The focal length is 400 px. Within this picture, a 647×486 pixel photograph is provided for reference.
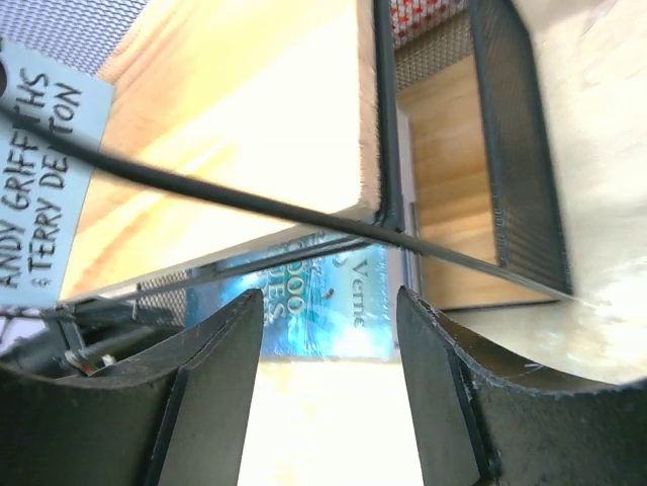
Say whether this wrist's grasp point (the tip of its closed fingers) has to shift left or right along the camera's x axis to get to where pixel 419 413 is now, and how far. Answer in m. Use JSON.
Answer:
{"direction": "right", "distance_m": 0.026}

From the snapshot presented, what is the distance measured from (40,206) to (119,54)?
0.318 ft

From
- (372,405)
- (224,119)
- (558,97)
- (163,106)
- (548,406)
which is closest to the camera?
(548,406)

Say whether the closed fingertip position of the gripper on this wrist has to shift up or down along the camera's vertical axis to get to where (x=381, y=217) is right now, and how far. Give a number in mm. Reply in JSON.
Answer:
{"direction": "up", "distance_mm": 25}

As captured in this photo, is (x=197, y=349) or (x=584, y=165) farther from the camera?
(x=584, y=165)

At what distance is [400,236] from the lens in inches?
3.42

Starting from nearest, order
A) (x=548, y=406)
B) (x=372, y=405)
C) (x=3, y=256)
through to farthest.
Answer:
1. (x=548, y=406)
2. (x=3, y=256)
3. (x=372, y=405)

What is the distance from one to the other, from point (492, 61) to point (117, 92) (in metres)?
0.193

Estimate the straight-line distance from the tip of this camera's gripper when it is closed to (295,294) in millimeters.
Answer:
103

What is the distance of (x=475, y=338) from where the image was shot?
95 millimetres

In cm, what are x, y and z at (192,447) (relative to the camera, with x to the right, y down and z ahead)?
(-2.7, 3.8, 7.6)

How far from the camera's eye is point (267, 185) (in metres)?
0.106

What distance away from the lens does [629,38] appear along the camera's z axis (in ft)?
0.667

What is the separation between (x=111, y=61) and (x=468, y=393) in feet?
0.866

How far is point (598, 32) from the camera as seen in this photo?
213 mm

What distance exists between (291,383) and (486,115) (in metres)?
0.246

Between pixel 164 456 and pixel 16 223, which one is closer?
pixel 164 456

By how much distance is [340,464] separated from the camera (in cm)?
27.2

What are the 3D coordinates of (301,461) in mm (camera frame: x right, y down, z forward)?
(-22, 158, 295)

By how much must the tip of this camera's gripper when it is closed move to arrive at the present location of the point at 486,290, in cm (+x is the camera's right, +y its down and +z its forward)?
(8.5, 0.4, 6.3)

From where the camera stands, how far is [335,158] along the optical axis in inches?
3.57

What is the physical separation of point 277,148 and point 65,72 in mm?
176

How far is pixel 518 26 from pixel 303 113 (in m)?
0.181

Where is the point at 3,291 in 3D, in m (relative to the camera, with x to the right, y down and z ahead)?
(-0.168, 0.021, 0.201)

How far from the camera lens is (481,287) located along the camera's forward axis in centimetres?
21.5

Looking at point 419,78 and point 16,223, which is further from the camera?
point 419,78

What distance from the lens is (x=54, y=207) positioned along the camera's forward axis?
211 mm
